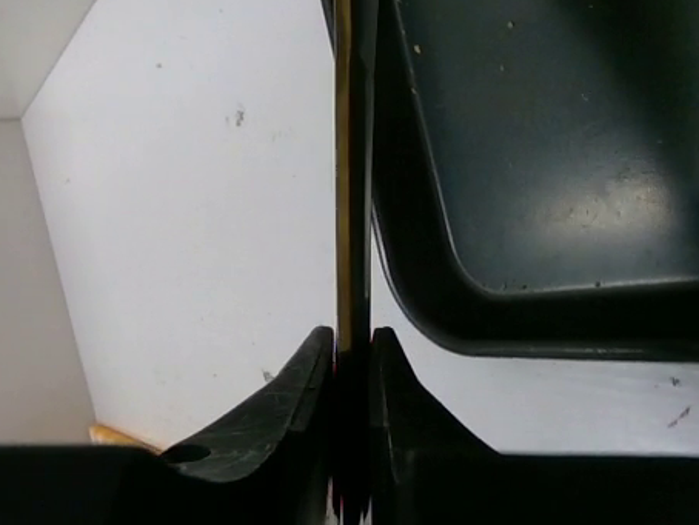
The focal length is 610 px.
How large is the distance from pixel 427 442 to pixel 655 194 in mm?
129

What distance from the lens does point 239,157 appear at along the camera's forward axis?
0.364 metres

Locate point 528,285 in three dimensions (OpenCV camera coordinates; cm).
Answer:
(6.4, 0.8, 21.4)

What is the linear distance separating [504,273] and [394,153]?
6.4 cm

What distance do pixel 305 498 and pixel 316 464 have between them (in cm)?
1.2

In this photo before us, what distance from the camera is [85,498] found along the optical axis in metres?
0.033

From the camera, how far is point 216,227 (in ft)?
1.336

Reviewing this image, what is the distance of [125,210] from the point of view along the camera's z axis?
1.808ft

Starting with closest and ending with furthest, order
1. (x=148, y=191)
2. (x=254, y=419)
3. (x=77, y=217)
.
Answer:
(x=254, y=419) → (x=148, y=191) → (x=77, y=217)

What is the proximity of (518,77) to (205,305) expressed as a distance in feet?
1.025

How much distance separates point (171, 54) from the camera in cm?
40.7

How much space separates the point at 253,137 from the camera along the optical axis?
0.346 meters

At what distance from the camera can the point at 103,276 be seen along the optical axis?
647 mm

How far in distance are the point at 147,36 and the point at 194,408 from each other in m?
0.295

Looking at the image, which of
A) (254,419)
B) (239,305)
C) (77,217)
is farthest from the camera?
(77,217)

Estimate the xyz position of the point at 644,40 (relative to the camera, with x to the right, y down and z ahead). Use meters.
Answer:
(0.082, -0.062, 0.163)

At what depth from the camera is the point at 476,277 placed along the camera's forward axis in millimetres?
233

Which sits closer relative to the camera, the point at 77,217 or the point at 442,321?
the point at 442,321

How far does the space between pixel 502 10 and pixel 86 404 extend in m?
0.798

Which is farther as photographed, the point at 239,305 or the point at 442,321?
the point at 239,305

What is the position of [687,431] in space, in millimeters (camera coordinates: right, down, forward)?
(103, 51, 178)

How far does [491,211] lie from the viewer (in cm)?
22.1
